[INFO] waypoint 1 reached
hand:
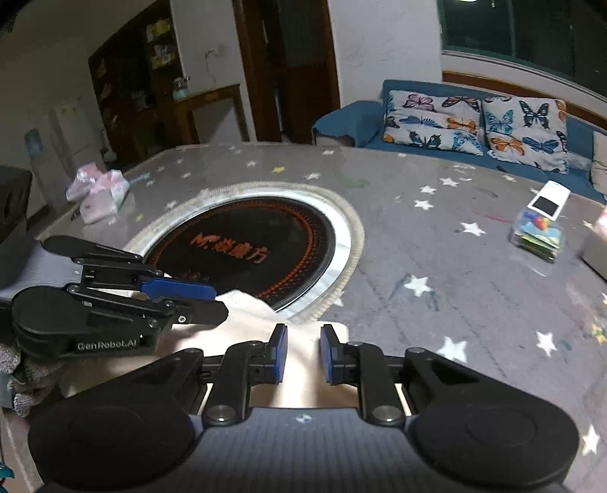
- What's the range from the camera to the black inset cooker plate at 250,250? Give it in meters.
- Its depth is about 0.303 meters.
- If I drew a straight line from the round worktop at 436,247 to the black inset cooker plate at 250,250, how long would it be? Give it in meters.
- They're about 0.195 meters apart.
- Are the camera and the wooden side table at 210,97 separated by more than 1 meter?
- yes
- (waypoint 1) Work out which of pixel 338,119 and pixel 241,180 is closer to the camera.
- It's pixel 241,180.
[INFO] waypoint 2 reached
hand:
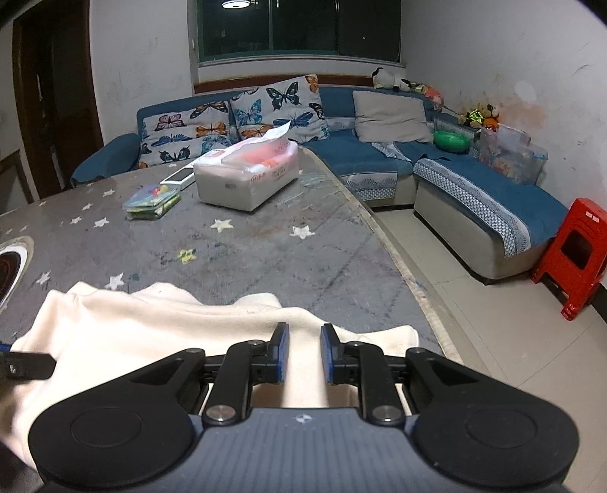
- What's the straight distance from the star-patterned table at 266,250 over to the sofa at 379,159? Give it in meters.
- ~1.418 meters
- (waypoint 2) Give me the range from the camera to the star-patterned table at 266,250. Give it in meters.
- 0.258 meters from the camera.
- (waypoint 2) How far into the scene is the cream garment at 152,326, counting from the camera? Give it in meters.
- Depth: 0.162 meters.
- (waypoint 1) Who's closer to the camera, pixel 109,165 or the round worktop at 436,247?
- The round worktop at 436,247.
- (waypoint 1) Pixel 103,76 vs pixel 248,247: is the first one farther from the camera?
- yes
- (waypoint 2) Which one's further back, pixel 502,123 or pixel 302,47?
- I'd go with pixel 302,47.
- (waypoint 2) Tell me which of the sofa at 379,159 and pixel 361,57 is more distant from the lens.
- That's pixel 361,57.
